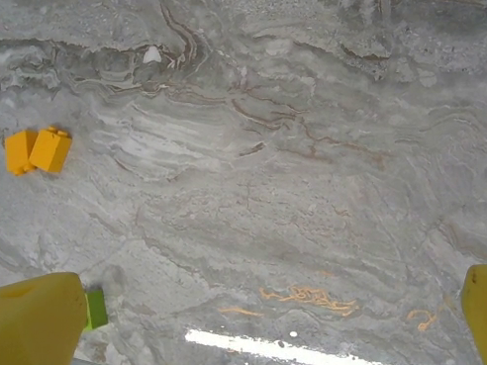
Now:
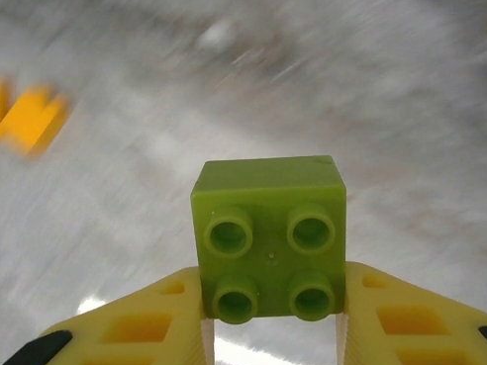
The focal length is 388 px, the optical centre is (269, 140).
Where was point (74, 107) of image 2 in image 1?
[75, 131]
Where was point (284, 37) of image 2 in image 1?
[196, 39]
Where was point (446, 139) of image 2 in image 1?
[325, 77]
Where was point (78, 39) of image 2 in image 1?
[71, 85]
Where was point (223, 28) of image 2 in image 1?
[156, 47]
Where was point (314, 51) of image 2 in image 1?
[217, 43]
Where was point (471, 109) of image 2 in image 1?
[340, 47]
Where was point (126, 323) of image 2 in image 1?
on the gripper
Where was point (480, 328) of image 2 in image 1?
on the gripper
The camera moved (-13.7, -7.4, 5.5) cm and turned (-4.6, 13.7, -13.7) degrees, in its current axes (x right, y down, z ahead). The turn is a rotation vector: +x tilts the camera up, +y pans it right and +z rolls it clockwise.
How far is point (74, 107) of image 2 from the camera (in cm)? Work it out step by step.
In image 1: (75, 131)
Lens distortion: small
With the camera's turn undone = (75, 131) rotated by (4.6, -13.7, 13.7) degrees = (-48, 29)
Disparity in x = -48 - 74 = -122 px
Pixels from centre = -48 - 269 = -317 px
Depth = (focal length * move right - pixels from centre * move ahead) / disparity = (388 * (-13.7) - (-317) * 5.5) / (-122) = (-5315.6 - (-1743.5)) / (-122) = -3572.1 / (-122) = 29.3 cm
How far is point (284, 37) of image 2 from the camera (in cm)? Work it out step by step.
In image 1: (196, 39)
Lens distortion: small
With the camera's turn undone = (196, 39) rotated by (4.6, -13.7, 13.7) degrees = (124, -31)
Disparity in x = 124 - 284 = -160 px
Pixels from centre = 124 - 269 = -145 px
Depth = (focal length * move right - pixels from centre * move ahead) / disparity = (388 * (-13.7) - (-145) * 5.5) / (-160) = (-5315.6 - (-797.5)) / (-160) = -4518.1 / (-160) = 28.2 cm
